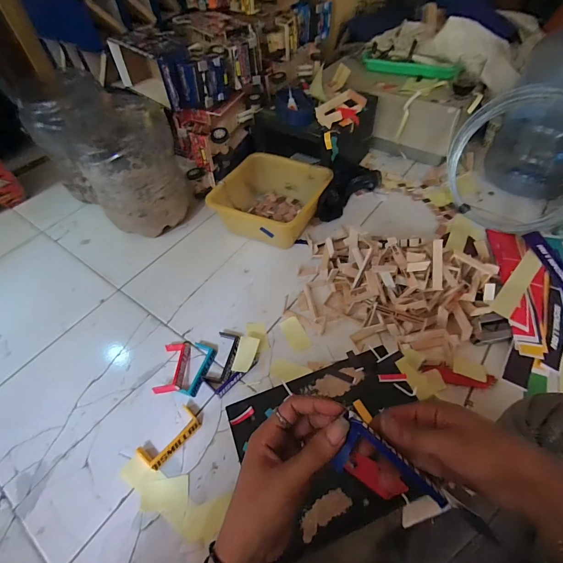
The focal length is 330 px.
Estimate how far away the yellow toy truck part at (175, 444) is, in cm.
61.1
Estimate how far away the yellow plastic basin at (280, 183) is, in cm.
93.2
